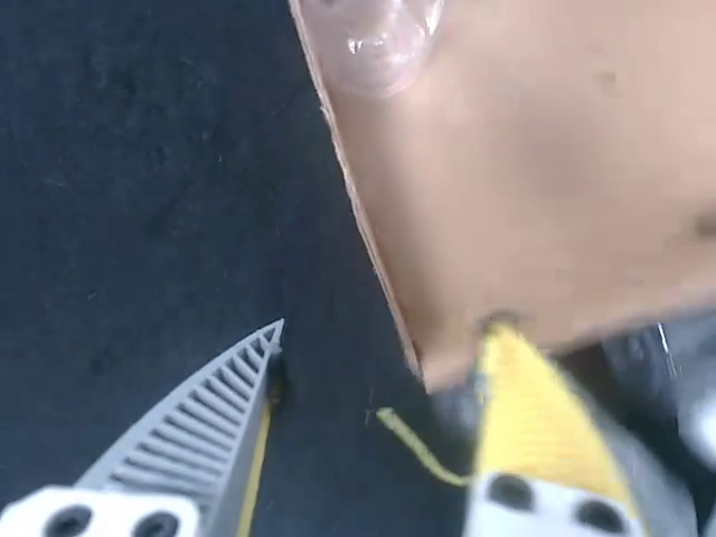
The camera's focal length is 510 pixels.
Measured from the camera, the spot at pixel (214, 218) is 19.6 cm away.
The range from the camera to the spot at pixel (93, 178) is 19.8 cm.
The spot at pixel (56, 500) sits 7.2 cm from the camera.
